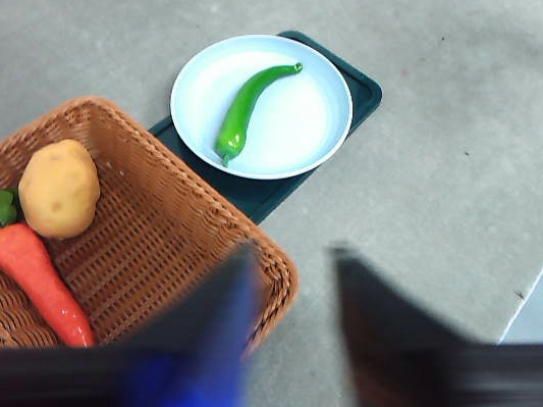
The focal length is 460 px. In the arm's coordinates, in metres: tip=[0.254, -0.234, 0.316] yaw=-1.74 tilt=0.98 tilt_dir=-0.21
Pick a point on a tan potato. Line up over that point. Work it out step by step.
Tan potato: pixel (58, 187)
Spot straight below the gripper: below the picture
Offset right in the picture ≈ -0.189 m
Offset up in the picture ≈ 0.158 m
Picture right, in the arm's axes = (cos(yaw), sin(yaw)) = (cos(-1.74), sin(-1.74)) = (-0.168, -0.986)
Picture up, in the arm's axes = (-sin(yaw), cos(yaw)) = (0.986, -0.168)
Move = offset right * picture right + offset up * picture up = -0.189 * (-0.168, -0.986) + 0.158 * (0.986, -0.168) = (0.188, 0.160) m
New position = tip + move = (0.254, -0.234) + (0.188, 0.160) = (0.442, -0.074) m
Distance to move = sqrt(0.188^2 + 0.160^2) = 0.247 m
Lined up before moving (within 0.02 m)? 0.247 >= 0.02, so no
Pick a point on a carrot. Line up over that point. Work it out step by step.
Carrot: pixel (37, 269)
Spot straight below the gripper: below the picture
Offset right in the picture ≈ -0.199 m
Offset up in the picture ≈ 0.096 m
Picture right, in the arm's axes = (cos(yaw), sin(yaw)) = (cos(-1.74), sin(-1.74)) = (-0.168, -0.986)
Picture up, in the arm's axes = (-sin(yaw), cos(yaw)) = (0.986, -0.168)
Move = offset right * picture right + offset up * picture up = -0.199 * (-0.168, -0.986) + 0.096 * (0.986, -0.168) = (0.128, 0.180) m
New position = tip + move = (0.254, -0.234) + (0.128, 0.180) = (0.382, -0.054) m
Distance to move = sqrt(0.128^2 + 0.180^2) = 0.221 m
Lined up before moving (within 0.02 m)? 0.221 >= 0.02, so no
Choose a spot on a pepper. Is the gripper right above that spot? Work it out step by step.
Pepper: pixel (248, 105)
Spot straight below the gripper: below the picture
Offset right in the picture ≈ -0.038 m
Offset up in the picture ≈ 0.298 m
Picture right, in the arm's axes = (cos(yaw), sin(yaw)) = (cos(-1.74), sin(-1.74)) = (-0.168, -0.986)
Picture up, in the arm's axes = (-sin(yaw), cos(yaw)) = (0.986, -0.168)
Move = offset right * picture right + offset up * picture up = -0.038 * (-0.168, -0.986) + 0.298 * (0.986, -0.168) = (0.300, -0.013) m
New position = tip + move = (0.254, -0.234) + (0.300, -0.013) = (0.554, -0.247) m
Distance to move = sqrt(0.300^2 + (-0.013)^2) = 0.300 m
Lined up (within 0.02 m)? 0.300 >= 0.02, so no
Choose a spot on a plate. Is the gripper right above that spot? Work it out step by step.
Plate: pixel (307, 121)
Spot straight below the gripper: below the picture
Offset right in the picture ≈ 0.030 m
Offset up in the picture ≈ 0.294 m
Picture right, in the arm's axes = (cos(yaw), sin(yaw)) = (cos(-1.74), sin(-1.74)) = (-0.168, -0.986)
Picture up, in the arm's axes = (-sin(yaw), cos(yaw)) = (0.986, -0.168)
Move = offset right * picture right + offset up * picture up = 0.030 * (-0.168, -0.986) + 0.294 * (0.986, -0.168) = (0.285, -0.079) m
New position = tip + move = (0.254, -0.234) + (0.285, -0.079) = (0.539, -0.313) m
Distance to move = sqrt(0.285^2 + (-0.079)^2) = 0.296 m
Lined up (within 0.02 m)? 0.296 >= 0.02, so no
